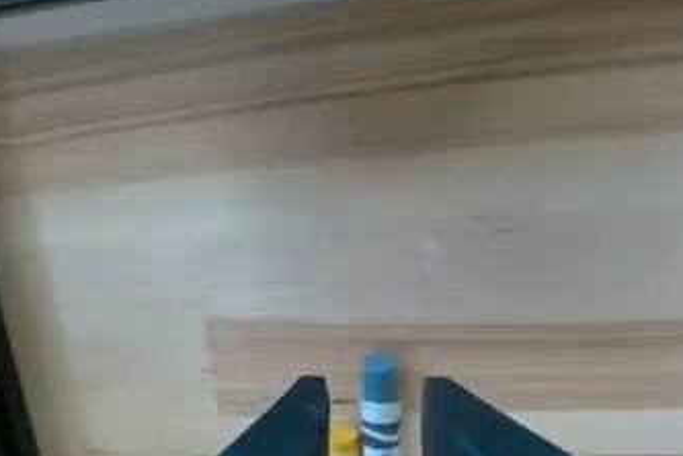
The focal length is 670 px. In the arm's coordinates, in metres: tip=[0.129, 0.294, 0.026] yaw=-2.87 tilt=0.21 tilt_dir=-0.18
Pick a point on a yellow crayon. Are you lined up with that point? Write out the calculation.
Yellow crayon: at (345, 440)
Going straight down, the gripper lands at: (398, 342)
Offset right in the picture ≈ -0.011 m
Offset up in the picture ≈ -0.023 m
Picture right, in the arm's axes = (cos(yaw), sin(yaw)) = (cos(-2.87), sin(-2.87)) = (-0.963, -0.268)
Picture up, in the arm's axes = (-sin(yaw), cos(yaw)) = (0.268, -0.963)
Move = offset right * picture right + offset up * picture up = -0.011 * (-0.963, -0.268) + (-0.023) * (0.268, -0.963) = (0.004, 0.025) m
New position = tip + move = (0.129, 0.294) + (0.004, 0.025) = (0.133, 0.319) m
Length of the move = sqrt(0.004^2 + 0.025^2) = 0.025 m
Lined up (within 0.02 m)? 0.025 >= 0.02, so no
